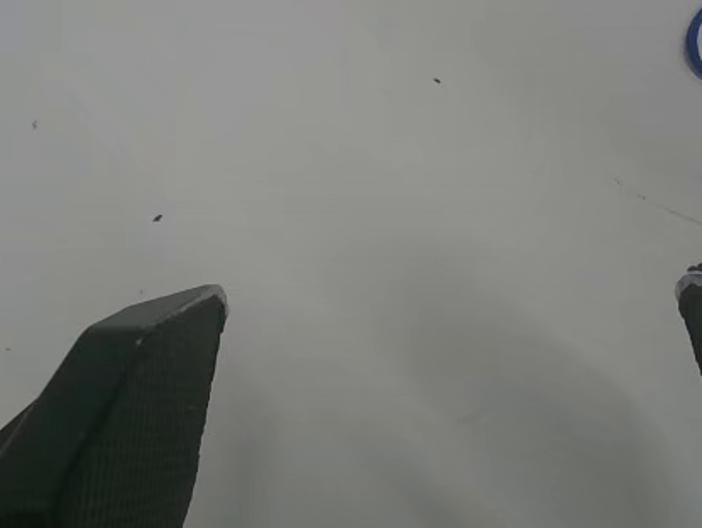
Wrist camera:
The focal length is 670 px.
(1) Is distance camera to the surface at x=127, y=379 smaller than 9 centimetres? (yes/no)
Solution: Yes.
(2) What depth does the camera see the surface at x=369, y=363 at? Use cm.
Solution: The camera is 15.0 centimetres from the surface at x=369, y=363.
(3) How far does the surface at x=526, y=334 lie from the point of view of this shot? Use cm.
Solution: It's about 14.6 centimetres away.
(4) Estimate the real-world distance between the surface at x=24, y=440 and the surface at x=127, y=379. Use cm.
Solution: Roughly 1.1 centimetres.
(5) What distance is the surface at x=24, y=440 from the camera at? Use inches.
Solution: It's about 2.5 inches away.
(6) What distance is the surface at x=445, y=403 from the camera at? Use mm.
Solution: It's roughly 143 millimetres from the lens.
